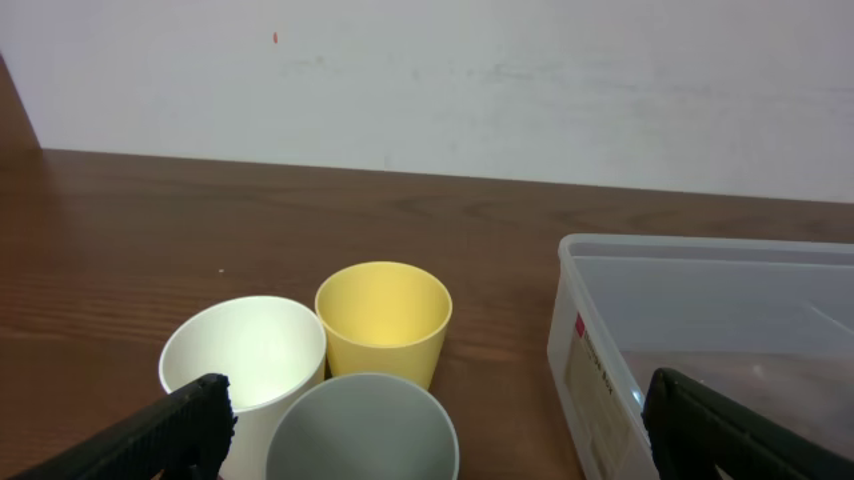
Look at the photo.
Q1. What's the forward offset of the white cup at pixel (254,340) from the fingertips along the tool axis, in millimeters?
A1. 126 mm

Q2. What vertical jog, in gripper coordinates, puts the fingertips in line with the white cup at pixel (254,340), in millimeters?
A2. 89 mm down

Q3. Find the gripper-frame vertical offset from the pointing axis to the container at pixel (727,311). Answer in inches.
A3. 5 in down

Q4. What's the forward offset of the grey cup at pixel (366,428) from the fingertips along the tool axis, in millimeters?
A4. 84 mm

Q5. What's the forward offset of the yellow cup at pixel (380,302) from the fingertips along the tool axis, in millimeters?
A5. 169 mm

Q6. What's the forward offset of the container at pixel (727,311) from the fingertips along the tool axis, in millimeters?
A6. 211 mm

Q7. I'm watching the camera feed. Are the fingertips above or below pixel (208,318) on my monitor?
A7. below

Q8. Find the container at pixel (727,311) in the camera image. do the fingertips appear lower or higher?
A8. lower

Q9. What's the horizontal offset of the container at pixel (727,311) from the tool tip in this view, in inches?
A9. 9 in to the right

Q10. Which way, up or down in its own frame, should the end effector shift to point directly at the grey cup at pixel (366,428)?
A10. down

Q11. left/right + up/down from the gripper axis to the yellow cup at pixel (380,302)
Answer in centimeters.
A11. 3 cm to the left, 9 cm down

